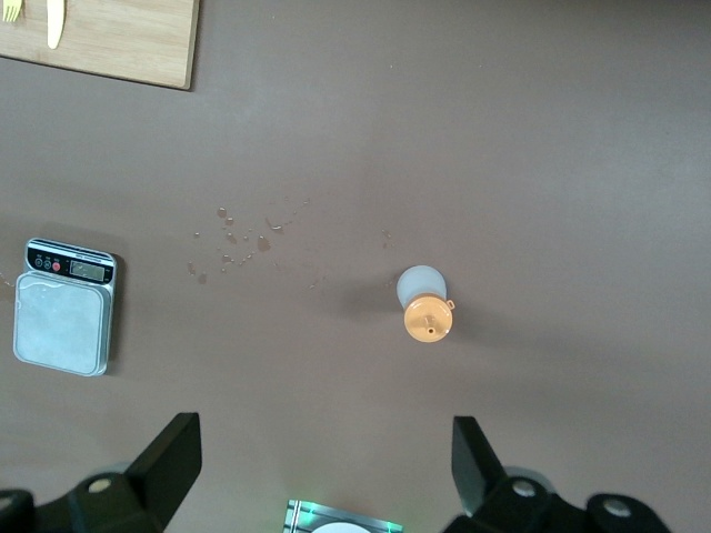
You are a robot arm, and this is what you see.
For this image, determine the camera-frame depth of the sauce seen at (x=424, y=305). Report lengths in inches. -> It's 18.5 inches away.
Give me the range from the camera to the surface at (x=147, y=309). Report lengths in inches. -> About 26.6 inches.
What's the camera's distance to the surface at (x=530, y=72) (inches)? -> 22.3 inches.
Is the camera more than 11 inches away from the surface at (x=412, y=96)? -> Yes.
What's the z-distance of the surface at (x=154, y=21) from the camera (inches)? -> Roughly 22.9 inches from the viewpoint.
